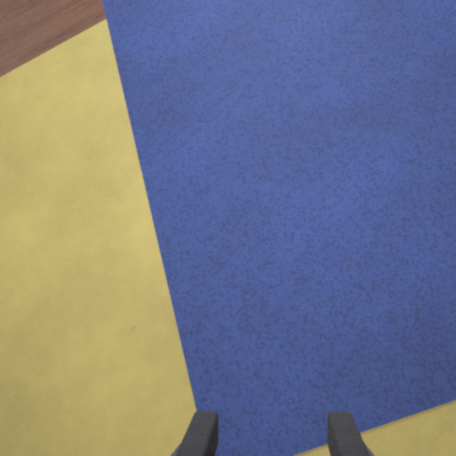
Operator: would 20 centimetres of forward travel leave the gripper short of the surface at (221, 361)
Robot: nope
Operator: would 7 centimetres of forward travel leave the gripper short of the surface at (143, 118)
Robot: yep
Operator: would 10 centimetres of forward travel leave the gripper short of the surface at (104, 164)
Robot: yep
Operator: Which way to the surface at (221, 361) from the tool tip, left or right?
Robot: left
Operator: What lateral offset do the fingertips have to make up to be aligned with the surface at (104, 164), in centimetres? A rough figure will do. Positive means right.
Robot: -11
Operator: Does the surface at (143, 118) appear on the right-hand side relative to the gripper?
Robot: nope
